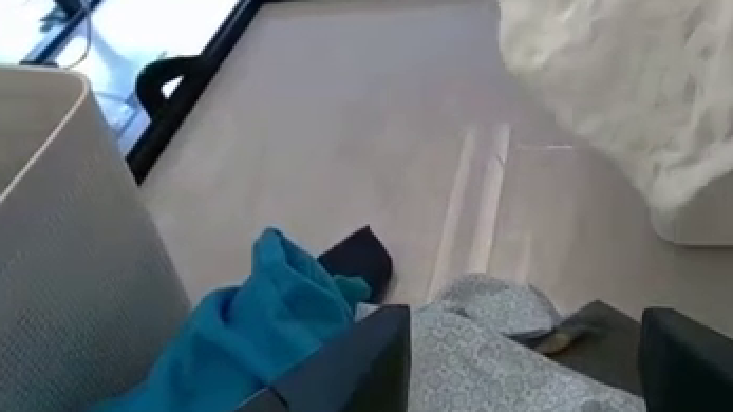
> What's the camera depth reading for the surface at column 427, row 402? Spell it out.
thirty-three centimetres
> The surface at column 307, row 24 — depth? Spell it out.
eighty-one centimetres
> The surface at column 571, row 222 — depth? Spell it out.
forty-nine centimetres
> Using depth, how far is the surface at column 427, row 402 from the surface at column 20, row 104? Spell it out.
twenty-nine centimetres
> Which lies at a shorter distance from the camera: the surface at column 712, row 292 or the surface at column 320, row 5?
the surface at column 712, row 292
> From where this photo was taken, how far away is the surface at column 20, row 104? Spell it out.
forty-two centimetres
